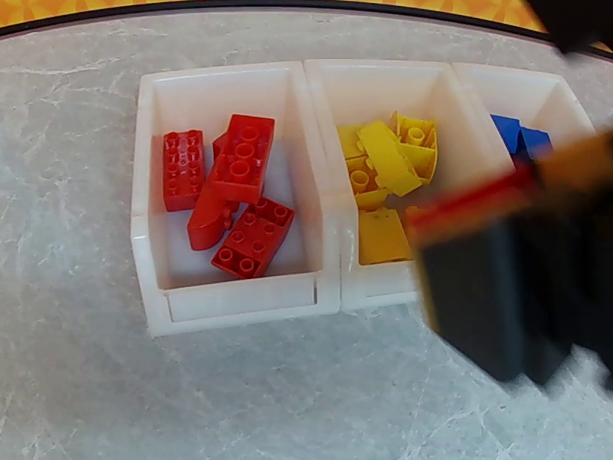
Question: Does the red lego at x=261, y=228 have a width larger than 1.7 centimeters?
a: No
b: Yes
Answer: b

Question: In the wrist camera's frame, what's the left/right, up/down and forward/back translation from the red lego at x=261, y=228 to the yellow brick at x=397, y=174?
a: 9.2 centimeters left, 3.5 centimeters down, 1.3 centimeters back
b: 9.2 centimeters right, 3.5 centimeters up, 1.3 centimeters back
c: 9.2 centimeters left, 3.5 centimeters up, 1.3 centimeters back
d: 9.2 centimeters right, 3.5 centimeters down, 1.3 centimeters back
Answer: b

